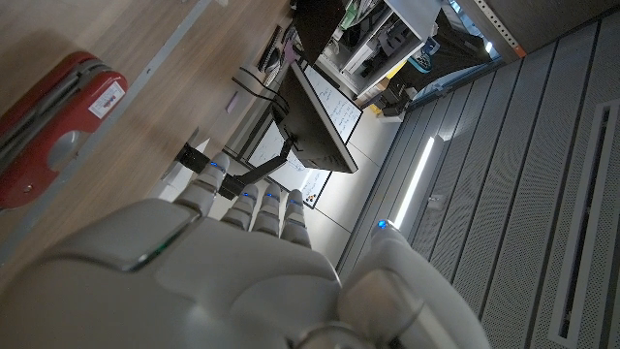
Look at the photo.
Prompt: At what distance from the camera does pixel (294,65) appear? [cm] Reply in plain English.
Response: The distance from the camera to pixel (294,65) is 63.1 centimeters.

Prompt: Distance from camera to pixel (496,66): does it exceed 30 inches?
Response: yes

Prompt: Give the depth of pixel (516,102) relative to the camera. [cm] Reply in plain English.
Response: Along the camera's viewing axis, pixel (516,102) is 161.1 centimeters out.

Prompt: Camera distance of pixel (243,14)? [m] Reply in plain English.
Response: From the viewpoint of this photo, pixel (243,14) is 0.408 meters away.

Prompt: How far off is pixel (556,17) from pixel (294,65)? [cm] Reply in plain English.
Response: The distance from pixel (294,65) to pixel (556,17) is 199.1 centimeters.

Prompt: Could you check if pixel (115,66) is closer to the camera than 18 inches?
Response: yes

